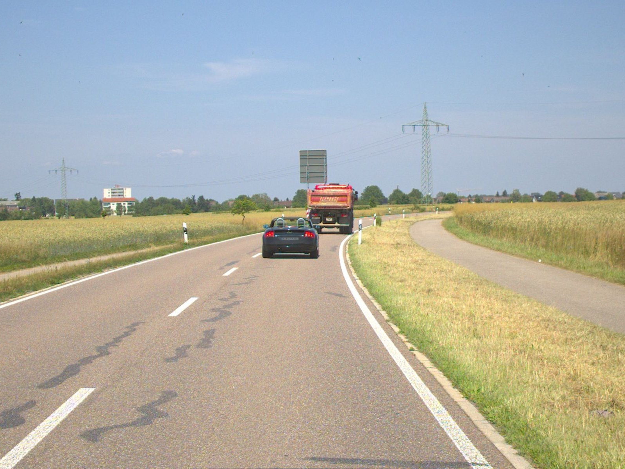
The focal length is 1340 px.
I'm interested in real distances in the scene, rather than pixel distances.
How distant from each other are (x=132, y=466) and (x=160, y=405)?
263 centimetres

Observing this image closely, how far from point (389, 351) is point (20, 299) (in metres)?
9.74

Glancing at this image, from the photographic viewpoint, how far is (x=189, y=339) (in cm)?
1575

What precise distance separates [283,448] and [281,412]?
147cm

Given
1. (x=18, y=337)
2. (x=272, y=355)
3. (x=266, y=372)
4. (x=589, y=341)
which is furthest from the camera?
(x=589, y=341)

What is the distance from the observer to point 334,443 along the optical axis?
29.2 feet

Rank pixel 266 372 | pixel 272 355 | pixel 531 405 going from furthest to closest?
pixel 272 355 → pixel 266 372 → pixel 531 405

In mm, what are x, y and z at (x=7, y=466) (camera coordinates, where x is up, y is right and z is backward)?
(-1373, -1820, -7955)

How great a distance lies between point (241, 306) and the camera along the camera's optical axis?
2095 centimetres

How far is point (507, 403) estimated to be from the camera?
33.8ft

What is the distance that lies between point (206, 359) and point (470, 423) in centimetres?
456

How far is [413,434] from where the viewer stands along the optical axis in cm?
937

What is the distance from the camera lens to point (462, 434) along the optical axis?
30.9ft

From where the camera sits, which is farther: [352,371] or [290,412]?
[352,371]

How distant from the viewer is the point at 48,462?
26.5 feet

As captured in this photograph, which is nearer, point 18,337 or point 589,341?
point 18,337

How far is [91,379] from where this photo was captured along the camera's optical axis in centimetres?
1209

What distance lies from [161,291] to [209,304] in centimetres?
349

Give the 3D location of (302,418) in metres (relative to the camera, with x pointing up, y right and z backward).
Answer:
(-1.35, -0.08, -9.87)

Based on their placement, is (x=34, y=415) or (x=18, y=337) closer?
(x=34, y=415)

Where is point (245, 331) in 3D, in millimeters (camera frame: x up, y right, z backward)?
(-1220, -846, -16917)

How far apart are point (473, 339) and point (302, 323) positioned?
11.1ft

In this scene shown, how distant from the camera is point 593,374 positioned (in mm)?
12550
